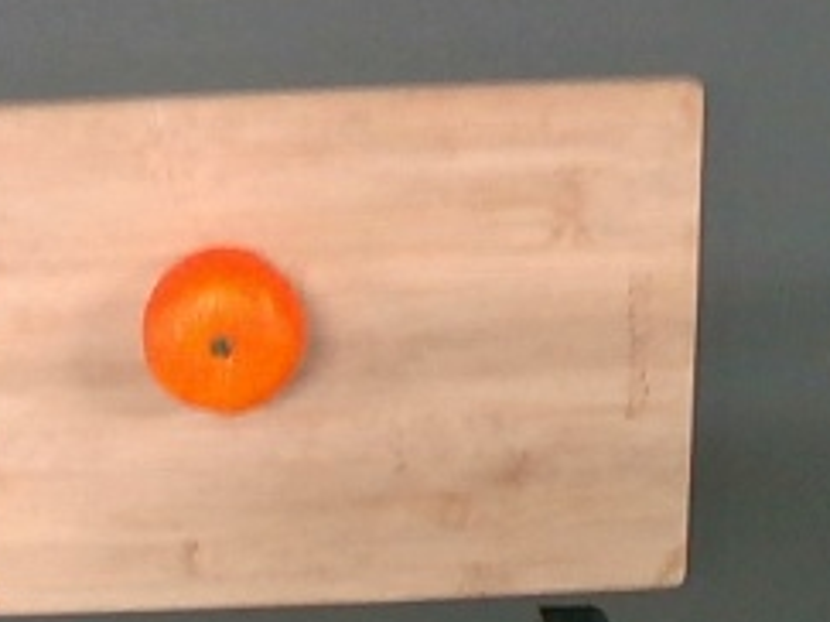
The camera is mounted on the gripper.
A slot cut to match the width of the wooden cutting board at x=486, y=240 is used for the orange at x=220, y=319. Is the slot too wide or too narrow for it? too wide
If I poke the orange at x=220, y=319 on its right side, will it slide toward the centre of the photo? no
In a left-right mirrored copy of this photo, which side shows the orange at x=220, y=319, left or right? right
If a lidar swept both from the same distance, which of the wooden cutting board at x=486, y=240 or the orange at x=220, y=319 would it hit with more beams? the wooden cutting board
